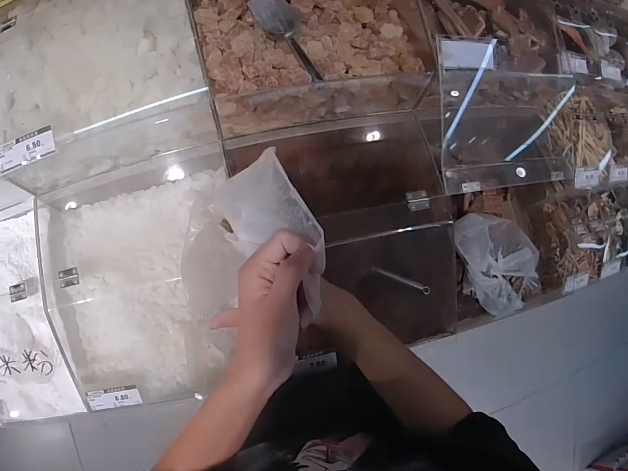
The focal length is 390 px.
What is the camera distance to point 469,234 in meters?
0.643

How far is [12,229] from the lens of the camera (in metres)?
0.544

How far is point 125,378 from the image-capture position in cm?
58.7

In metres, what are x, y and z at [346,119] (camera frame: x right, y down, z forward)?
(0.061, -0.200, 0.644)

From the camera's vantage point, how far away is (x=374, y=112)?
65.2 cm

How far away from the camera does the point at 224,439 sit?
12.01 inches

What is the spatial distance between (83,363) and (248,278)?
487 millimetres

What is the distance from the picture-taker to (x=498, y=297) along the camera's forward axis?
0.655 meters

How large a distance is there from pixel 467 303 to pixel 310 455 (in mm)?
581

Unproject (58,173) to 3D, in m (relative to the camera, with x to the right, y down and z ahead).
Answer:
(-0.407, -0.117, 0.521)

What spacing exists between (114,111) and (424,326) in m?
0.637

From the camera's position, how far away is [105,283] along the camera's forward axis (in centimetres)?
61.9

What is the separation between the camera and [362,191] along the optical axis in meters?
0.649

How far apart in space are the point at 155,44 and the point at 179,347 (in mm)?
511

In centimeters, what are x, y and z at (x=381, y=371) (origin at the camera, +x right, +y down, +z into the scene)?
(7.7, 14.4, 39.4)

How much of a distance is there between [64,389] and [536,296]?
1042 mm

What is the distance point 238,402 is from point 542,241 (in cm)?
85.1

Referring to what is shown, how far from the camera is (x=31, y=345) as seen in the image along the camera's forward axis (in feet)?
1.620

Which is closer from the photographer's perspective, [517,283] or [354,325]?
[354,325]
